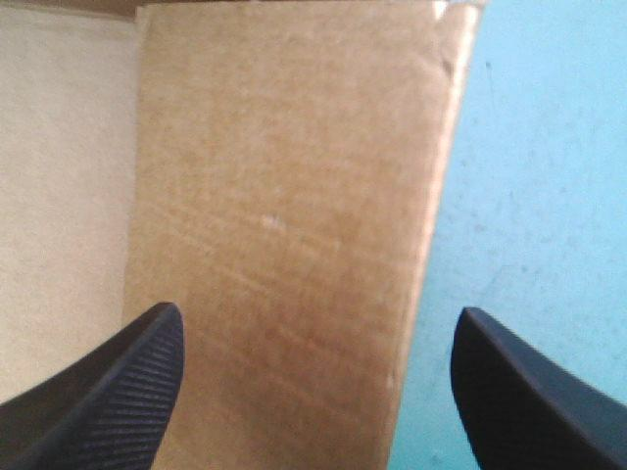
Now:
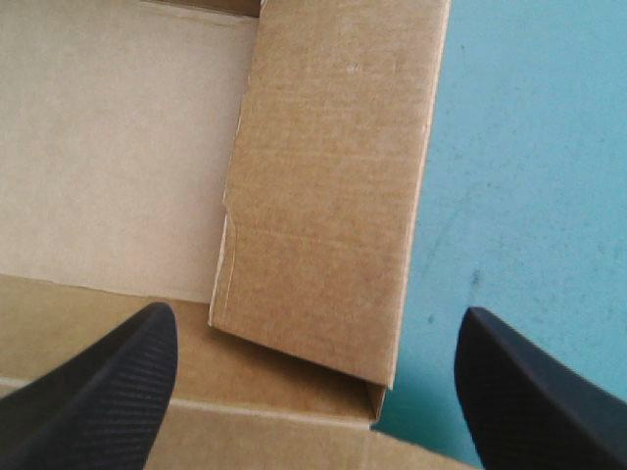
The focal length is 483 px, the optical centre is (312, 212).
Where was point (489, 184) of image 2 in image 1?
[524, 268]
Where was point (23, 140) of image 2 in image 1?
out of view
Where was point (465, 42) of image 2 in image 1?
[493, 57]
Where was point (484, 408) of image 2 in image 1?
on the gripper
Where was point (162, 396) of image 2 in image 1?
on the gripper
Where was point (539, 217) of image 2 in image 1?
[597, 316]
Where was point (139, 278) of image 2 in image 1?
hidden
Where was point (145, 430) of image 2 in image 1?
on the gripper
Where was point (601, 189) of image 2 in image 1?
out of view
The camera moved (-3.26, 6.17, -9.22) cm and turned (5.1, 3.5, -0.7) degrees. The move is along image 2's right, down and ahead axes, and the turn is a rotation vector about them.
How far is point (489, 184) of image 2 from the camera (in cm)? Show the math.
Match in image 1: (524, 268)
Lens distortion: small
With the camera's turn undone = (524, 268) rotated by (-5.1, -3.5, 0.7) degrees = (491, 313)
Parallax in y = 313 - 184 = 129 px
Pixels from centre = 313 - 212 = 101 px
Depth = (focal length · move down - pixels from centre · move ahead) / parallax = (483 · 6.17 - 101 · (-9.22)) / 129 = (2980.11 - (-931.22)) / 129 = 3911.33 / 129 = 30.3 cm
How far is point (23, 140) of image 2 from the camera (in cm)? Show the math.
Match in image 1: out of view, so can't triangulate
Depth ≈ 29.7 cm
